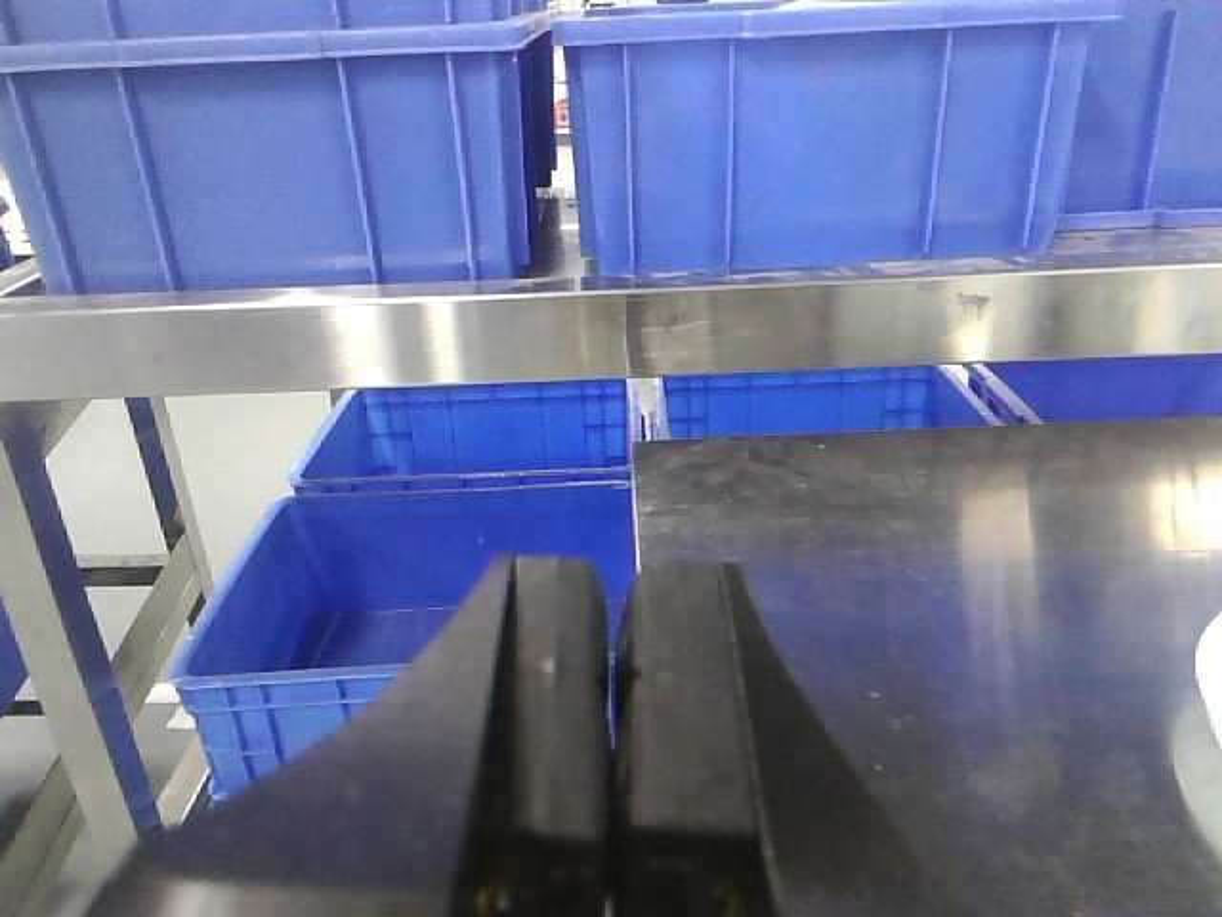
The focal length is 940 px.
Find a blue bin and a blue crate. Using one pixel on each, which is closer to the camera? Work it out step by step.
Blue bin: at (346, 583), depth ≈ 110.6 cm
Blue crate: at (753, 134), depth ≈ 62.8 cm
Compare the depths: 62.8 < 110.6
Answer: blue crate
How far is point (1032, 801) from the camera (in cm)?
33.9
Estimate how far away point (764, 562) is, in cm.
48.6
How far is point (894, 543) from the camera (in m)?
0.494
